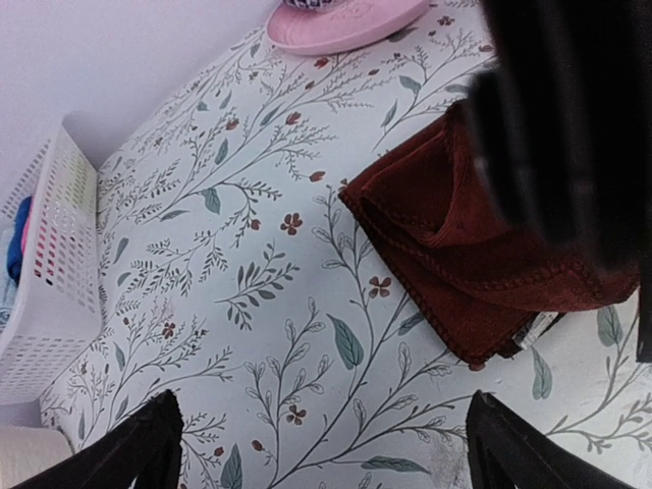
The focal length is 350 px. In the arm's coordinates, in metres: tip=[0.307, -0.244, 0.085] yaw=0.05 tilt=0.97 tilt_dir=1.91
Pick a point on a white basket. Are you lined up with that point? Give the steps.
White basket: pixel (55, 321)
Where the gripper would land if lowered vertically: (388, 408)
Error right in the picture ≈ -0.251 m
Error up in the picture ≈ 0.046 m
Picture right, in the arm's axes = (cos(yaw), sin(yaw)) = (cos(0.05), sin(0.05)) = (0.999, 0.050)
Picture up, in the arm's axes = (-sin(yaw), cos(yaw)) = (-0.050, 0.999)
Move = error right × picture right + error up × picture up = -0.251 × (0.999, 0.050) + 0.046 × (-0.050, 0.999) = (-0.253, 0.033) m
New position = tip + move = (0.307, -0.244) + (-0.253, 0.033) = (0.054, -0.211) m
Distance to move = √((-0.253)² + 0.033²) = 0.255 m
Lined up (within 0.02 m)? 0.255 ≥ 0.02, so no
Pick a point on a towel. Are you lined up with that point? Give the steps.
Towel: pixel (481, 275)
Where the gripper would land if lowered vertically: (388, 408)
Error right in the picture ≈ 0.053 m
Error up in the picture ≈ 0.057 m
Picture right, in the arm's axes = (cos(yaw), sin(yaw)) = (cos(0.05), sin(0.05)) = (0.999, 0.050)
Picture up, in the arm's axes = (-sin(yaw), cos(yaw)) = (-0.050, 0.999)
Move = error right × picture right + error up × picture up = 0.053 × (0.999, 0.050) + 0.057 × (-0.050, 0.999) = (0.050, 0.060) m
New position = tip + move = (0.307, -0.244) + (0.050, 0.060) = (0.357, -0.184) m
Distance to move = √(0.050² + 0.060²) = 0.078 m
Lined up (within 0.02 m)? 0.078 ≥ 0.02, so no
